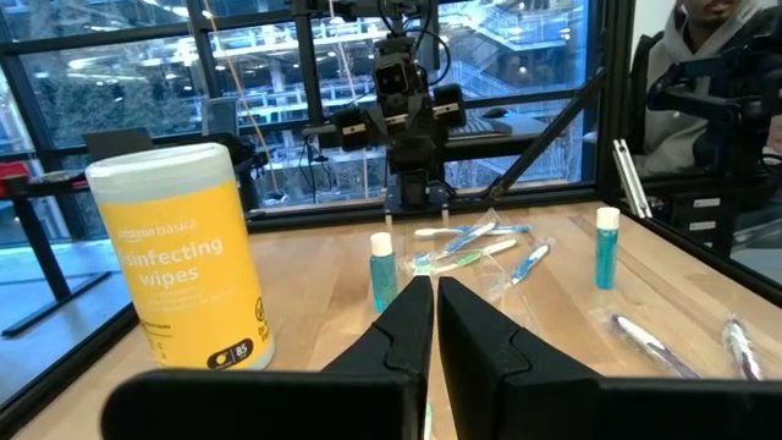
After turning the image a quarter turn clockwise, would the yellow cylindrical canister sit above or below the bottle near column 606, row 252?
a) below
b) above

b)

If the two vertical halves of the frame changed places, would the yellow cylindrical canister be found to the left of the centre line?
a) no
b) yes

a)

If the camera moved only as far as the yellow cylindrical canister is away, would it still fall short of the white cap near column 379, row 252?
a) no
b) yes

b)

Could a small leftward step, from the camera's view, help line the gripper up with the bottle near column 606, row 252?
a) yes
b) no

b)

